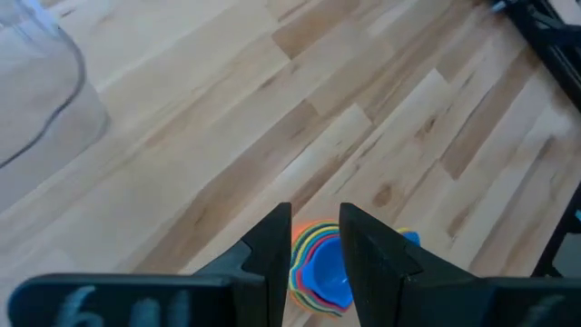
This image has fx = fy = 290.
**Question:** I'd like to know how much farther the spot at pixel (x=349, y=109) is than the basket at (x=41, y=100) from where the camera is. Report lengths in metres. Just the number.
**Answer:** 0.103

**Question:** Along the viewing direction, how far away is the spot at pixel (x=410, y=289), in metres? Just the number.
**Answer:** 0.057

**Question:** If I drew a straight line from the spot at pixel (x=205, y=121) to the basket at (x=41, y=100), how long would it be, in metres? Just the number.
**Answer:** 0.144

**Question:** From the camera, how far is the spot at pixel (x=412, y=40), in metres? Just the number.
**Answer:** 0.418

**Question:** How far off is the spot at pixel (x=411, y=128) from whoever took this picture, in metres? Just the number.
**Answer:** 0.394

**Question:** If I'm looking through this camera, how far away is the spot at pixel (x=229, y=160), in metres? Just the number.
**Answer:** 0.310

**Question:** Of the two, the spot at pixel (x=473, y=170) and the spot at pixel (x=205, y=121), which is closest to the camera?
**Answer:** spot at pixel (x=205, y=121)

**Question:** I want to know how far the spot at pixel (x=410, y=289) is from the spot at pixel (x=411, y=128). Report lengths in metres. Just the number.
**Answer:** 0.372

